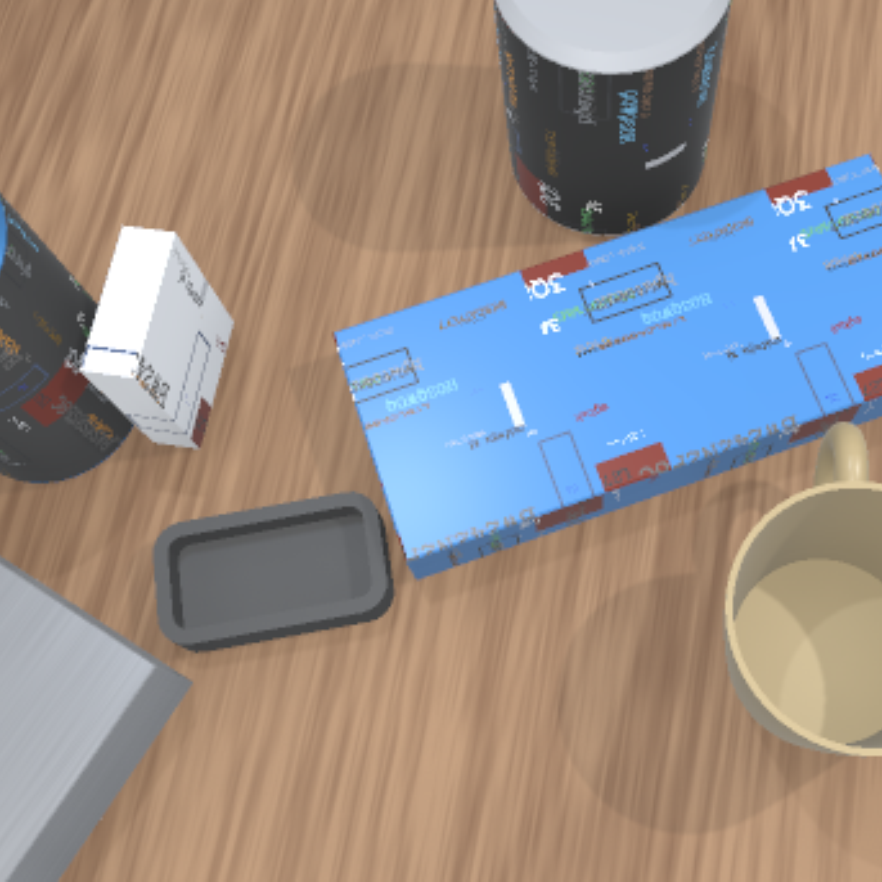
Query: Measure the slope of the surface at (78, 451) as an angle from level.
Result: 90 deg
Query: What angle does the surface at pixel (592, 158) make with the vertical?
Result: 0 deg
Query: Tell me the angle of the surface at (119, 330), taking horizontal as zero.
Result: 0 deg
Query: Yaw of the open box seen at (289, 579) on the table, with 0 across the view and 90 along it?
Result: 9 deg
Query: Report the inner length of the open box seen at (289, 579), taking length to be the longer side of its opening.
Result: 7 cm
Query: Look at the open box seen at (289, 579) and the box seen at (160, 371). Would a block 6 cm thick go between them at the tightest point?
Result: no
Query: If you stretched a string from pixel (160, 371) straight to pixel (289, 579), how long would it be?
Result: 8 cm
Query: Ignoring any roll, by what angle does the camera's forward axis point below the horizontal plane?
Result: 70 deg
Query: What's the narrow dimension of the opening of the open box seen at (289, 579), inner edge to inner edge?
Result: 3 cm
